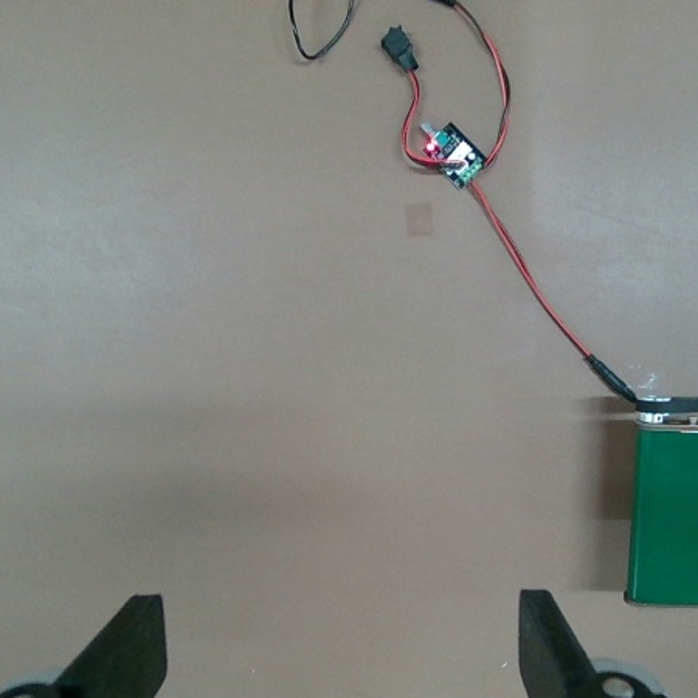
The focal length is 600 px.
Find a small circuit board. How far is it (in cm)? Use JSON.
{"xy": [449, 143], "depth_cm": 52.9}
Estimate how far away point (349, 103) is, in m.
0.537
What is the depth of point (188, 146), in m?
0.546
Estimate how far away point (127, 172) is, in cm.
55.1
